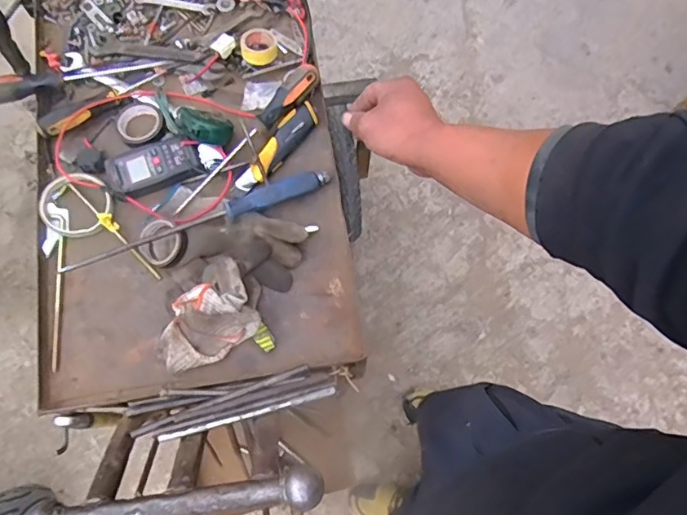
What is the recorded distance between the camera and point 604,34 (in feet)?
5.30

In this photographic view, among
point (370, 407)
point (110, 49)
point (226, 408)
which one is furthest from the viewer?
point (370, 407)

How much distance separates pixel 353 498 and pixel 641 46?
1.54 metres

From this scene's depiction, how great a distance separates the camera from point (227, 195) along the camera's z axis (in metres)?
0.67

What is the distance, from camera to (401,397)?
132.8 centimetres

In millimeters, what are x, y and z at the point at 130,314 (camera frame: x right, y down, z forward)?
(-252, 68, 625)

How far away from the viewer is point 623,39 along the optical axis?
160.8 cm

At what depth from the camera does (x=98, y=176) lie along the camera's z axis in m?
0.67

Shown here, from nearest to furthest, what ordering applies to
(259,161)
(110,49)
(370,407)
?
(259,161)
(110,49)
(370,407)

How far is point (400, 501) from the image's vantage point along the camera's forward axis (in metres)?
1.18

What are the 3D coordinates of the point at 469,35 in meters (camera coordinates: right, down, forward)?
(0.390, -0.687, 1.631)

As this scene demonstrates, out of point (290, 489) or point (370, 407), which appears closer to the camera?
point (290, 489)

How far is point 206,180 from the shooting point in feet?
2.16

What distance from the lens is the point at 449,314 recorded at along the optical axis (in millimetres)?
1365

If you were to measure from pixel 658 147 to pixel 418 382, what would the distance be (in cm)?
111.3

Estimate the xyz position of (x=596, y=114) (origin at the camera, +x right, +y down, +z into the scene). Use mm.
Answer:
(742, -421, 1550)

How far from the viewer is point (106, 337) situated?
63.2 cm

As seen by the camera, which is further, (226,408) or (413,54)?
(413,54)

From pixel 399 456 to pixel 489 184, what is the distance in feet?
3.37

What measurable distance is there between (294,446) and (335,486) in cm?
9.4

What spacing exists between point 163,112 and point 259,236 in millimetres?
228

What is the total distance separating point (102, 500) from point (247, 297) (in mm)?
242

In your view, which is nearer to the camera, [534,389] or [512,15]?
[534,389]
